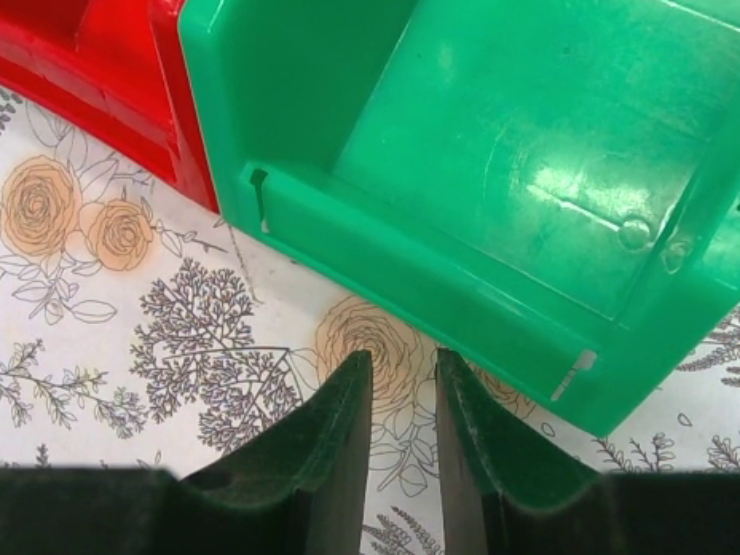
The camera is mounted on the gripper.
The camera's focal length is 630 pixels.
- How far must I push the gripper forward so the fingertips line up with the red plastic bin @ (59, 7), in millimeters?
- approx. 137 mm
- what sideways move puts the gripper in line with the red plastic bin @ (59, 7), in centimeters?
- 12.4 cm left
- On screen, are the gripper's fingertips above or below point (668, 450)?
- above
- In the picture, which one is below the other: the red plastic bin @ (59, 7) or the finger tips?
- the finger tips
